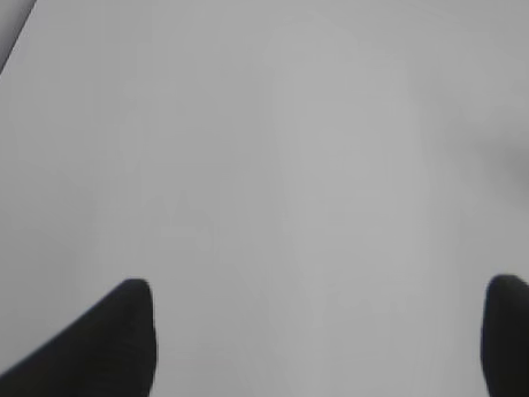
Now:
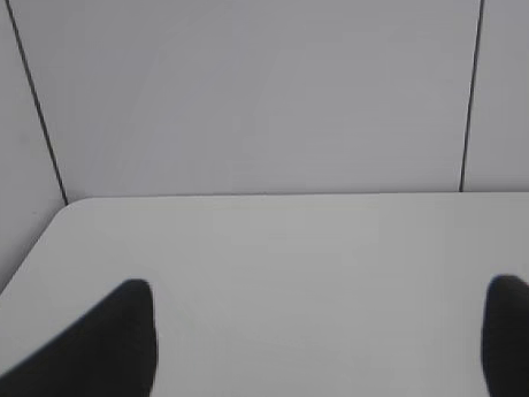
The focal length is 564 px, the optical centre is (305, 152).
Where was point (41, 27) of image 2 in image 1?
out of view
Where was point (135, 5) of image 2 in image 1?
out of view
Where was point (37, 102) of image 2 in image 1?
out of view
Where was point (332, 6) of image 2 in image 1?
out of view
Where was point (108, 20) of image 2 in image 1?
out of view
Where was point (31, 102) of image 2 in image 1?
out of view
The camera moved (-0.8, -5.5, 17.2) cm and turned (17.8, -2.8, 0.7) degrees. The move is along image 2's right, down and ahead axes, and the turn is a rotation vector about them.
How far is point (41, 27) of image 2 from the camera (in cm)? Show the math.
Match in image 1: out of view, so can't triangulate
Depth ~ 56.7 cm
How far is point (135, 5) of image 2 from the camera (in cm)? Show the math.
Match in image 1: out of view, so can't triangulate
Depth ~ 55.1 cm
